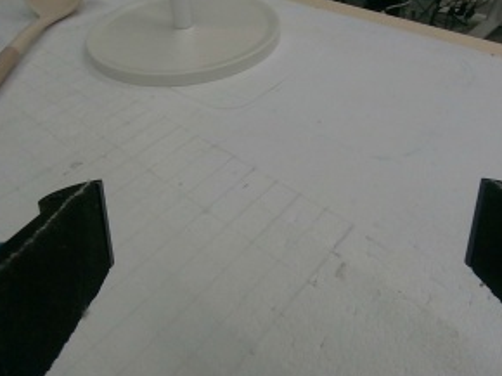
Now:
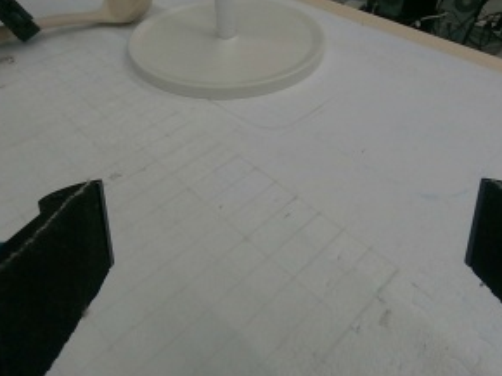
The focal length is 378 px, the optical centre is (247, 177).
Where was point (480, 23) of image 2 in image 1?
[443, 9]
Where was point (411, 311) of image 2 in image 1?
[365, 261]
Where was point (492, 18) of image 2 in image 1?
[454, 4]
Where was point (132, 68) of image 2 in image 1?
[91, 64]
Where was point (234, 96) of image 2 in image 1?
[192, 81]
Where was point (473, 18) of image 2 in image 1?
[435, 4]
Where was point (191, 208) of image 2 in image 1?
[151, 188]
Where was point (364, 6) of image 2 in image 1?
[330, 0]
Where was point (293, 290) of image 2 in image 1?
[252, 253]
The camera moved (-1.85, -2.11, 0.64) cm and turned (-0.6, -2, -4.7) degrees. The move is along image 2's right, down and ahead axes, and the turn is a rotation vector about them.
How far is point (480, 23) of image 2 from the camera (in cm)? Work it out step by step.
In image 1: (443, 9)
Lens distortion: small
With the camera's turn undone = (443, 9) rotated by (0.6, 2, 4.7) degrees = (475, 18)
Disparity in x = 475 - 480 = -5 px, too small to triangulate
Estimated depth: about 174.7 cm
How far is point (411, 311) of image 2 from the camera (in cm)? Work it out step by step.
In image 1: (365, 261)
Lens distortion: small
With the camera's turn undone = (365, 261) rotated by (0.6, 2, 4.7) degrees = (372, 268)
Disparity in y = 268 - 311 = -43 px
Pixels from centre = 268 - 177 = 91 px
Depth = (focal length * move down - pixels from centre * move ahead) / disparity = (378 * (-2.11) - 91 * 0.64) / (-43) = (-797.58 - 58.24) / (-43) = -855.82 / (-43) = 19.9 cm
